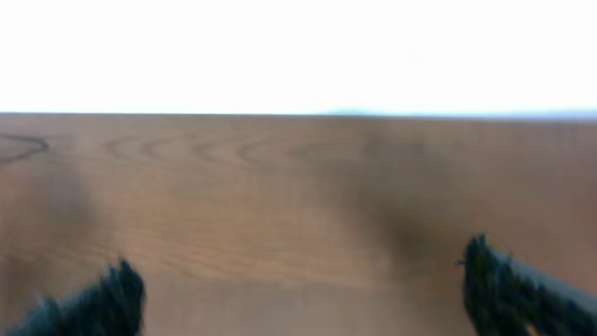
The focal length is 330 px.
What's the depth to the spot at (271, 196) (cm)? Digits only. 57.2
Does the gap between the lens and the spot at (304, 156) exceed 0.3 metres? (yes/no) yes
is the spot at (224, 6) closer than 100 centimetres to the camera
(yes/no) yes
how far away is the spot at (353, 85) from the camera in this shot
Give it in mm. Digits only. 618
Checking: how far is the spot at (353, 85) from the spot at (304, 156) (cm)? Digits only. 16.4
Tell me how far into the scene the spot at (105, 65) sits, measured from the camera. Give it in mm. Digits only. 626
